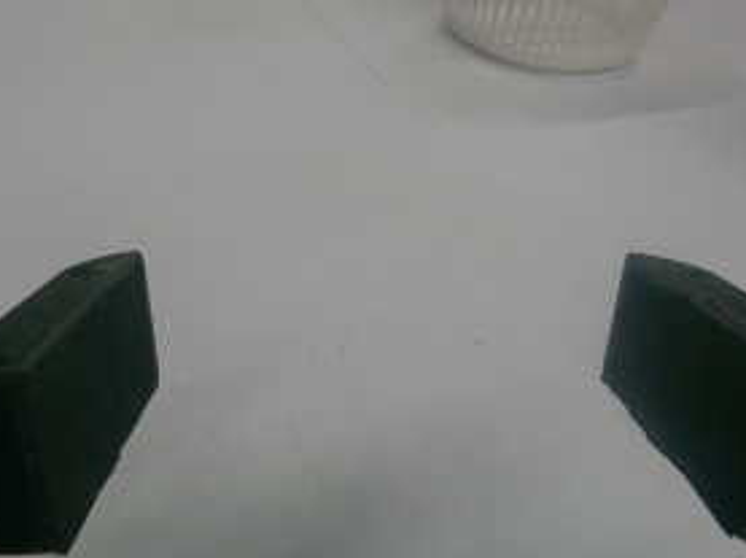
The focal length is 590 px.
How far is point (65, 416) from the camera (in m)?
0.07
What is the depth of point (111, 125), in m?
0.23
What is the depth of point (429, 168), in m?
0.24
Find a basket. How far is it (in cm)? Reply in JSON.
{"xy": [553, 31], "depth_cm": 30.2}
